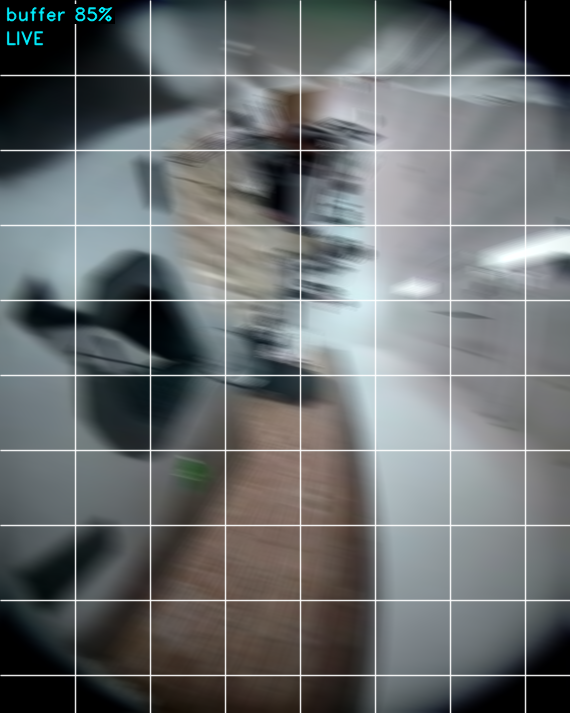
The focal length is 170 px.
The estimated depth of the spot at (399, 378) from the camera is 2.0 meters.
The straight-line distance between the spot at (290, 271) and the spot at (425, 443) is 4.9 meters.
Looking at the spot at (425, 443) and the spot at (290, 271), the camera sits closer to the spot at (425, 443).
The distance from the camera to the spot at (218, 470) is 0.6 meters.
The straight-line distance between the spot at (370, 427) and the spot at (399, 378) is 1.4 meters.
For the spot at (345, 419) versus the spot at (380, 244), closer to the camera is the spot at (345, 419).
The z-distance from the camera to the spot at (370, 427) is 1.0 meters.
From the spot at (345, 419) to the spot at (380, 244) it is 5.3 meters.
